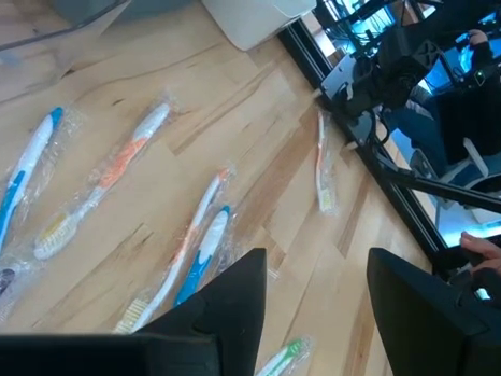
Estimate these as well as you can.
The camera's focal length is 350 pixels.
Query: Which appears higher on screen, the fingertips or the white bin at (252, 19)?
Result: the white bin at (252, 19)
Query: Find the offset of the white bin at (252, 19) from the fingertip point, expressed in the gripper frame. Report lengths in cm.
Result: 6.0 cm left, 11.4 cm up, 37.3 cm forward
